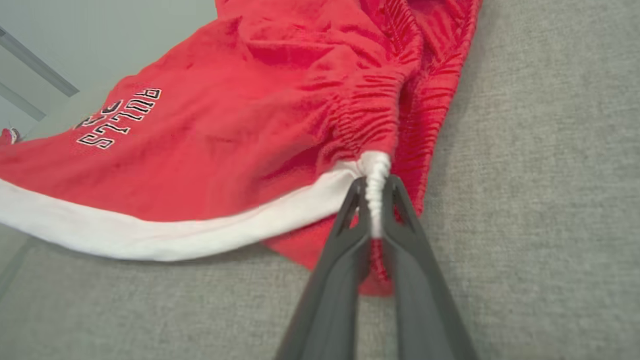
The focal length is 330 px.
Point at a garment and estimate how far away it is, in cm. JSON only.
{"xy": [292, 102], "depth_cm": 14.0}
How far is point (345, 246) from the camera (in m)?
0.07
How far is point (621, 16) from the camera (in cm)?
14.0
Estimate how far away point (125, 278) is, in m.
0.16
